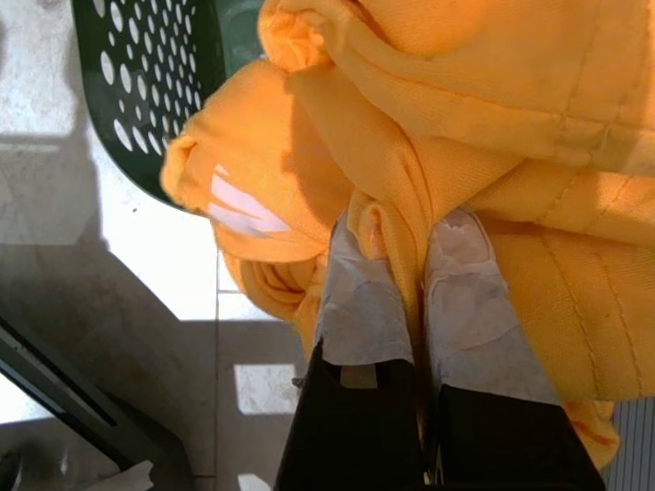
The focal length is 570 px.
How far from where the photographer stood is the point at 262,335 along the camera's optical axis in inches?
23.88

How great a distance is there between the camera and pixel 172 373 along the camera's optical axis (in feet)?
1.979

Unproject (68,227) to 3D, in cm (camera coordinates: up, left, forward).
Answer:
(1.9, 25.9, 58.6)

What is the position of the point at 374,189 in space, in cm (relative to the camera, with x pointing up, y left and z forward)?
(1.2, -1.0, 12.3)

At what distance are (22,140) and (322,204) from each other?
0.538 metres

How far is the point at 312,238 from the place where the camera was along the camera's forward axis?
0.471ft

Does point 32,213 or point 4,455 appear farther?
point 32,213

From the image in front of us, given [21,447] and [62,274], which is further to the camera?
[62,274]

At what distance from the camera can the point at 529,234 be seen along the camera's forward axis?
0.144m

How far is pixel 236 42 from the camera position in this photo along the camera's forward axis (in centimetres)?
56.1

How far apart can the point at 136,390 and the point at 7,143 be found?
27.8 centimetres

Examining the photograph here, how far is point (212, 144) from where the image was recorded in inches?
5.81

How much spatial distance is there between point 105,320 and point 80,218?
10.6 centimetres

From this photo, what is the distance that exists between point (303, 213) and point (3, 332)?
1.177ft

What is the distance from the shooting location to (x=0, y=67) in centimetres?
57.2

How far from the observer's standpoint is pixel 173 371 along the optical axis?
60.3 centimetres

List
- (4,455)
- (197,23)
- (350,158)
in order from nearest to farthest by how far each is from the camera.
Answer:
(350,158), (4,455), (197,23)
